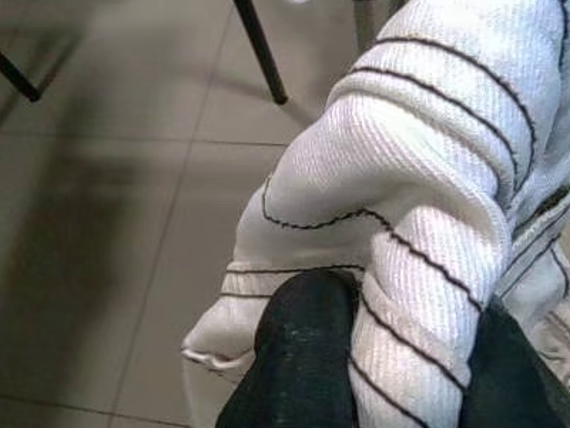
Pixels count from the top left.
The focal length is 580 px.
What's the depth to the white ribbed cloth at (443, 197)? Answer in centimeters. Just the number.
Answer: 6.7
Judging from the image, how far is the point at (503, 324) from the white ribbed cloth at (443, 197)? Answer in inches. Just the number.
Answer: 0.8
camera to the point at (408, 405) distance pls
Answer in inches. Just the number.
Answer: 2.3
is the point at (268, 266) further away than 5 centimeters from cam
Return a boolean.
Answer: true
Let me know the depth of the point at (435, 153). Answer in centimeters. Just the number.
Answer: 6.9
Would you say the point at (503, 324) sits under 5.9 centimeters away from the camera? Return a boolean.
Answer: false
